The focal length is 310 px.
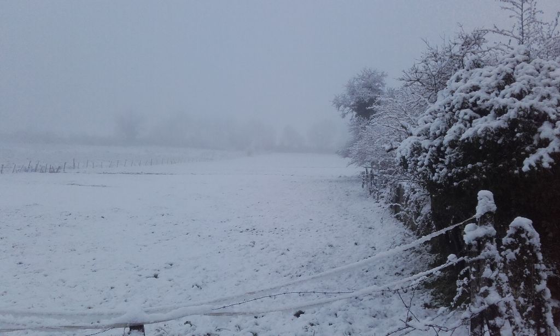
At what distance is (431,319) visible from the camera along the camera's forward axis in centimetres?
309

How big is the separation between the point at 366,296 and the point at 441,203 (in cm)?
285

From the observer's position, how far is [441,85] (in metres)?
7.98

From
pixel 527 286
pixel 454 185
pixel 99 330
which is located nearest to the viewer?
pixel 527 286

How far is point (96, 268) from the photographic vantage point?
391 inches

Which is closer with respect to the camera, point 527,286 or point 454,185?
point 527,286

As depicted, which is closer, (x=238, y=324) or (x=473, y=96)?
(x=473, y=96)

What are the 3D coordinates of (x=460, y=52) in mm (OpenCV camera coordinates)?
(4307, -2751, 7324)

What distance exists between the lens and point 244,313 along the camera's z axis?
9.96 ft

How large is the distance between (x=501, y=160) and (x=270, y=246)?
27.6 ft

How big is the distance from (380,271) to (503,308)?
6168 millimetres

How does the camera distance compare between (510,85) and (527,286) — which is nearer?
(527,286)

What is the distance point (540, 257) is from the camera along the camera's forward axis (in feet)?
9.48

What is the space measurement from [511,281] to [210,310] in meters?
2.94

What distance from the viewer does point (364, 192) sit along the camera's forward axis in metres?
22.0

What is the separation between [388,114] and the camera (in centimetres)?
1034

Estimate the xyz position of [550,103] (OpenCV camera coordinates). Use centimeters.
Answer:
(392, -93, 443)

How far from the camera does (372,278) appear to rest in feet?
27.4

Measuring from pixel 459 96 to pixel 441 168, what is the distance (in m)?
1.35

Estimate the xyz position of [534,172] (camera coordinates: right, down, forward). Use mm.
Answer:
(3569, 65, 4297)

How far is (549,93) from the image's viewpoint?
179 inches

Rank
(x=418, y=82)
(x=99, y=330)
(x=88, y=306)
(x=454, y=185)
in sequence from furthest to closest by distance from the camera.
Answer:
(x=418, y=82) > (x=88, y=306) > (x=99, y=330) > (x=454, y=185)

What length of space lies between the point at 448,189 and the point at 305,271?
5222 mm
